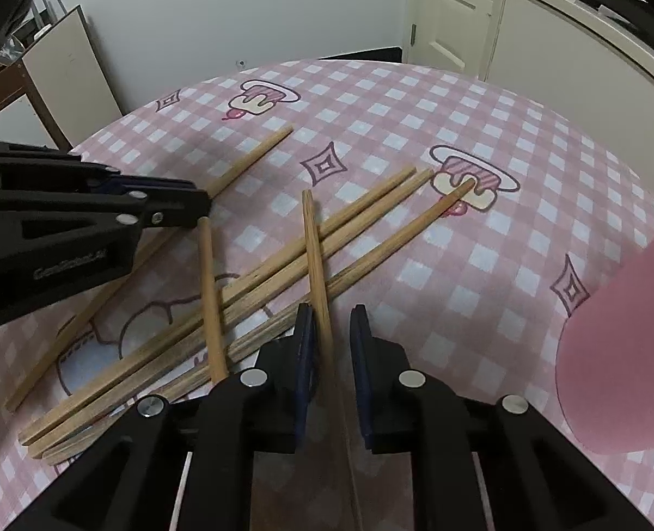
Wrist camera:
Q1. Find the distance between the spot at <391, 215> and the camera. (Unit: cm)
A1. 15.4

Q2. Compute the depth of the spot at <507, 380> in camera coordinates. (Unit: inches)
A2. 4.4

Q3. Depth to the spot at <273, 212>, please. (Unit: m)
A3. 0.159

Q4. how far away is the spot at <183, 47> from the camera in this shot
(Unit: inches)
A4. 42.5

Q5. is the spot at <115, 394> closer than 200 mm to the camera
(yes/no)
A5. Yes

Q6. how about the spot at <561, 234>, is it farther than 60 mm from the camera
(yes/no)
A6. Yes

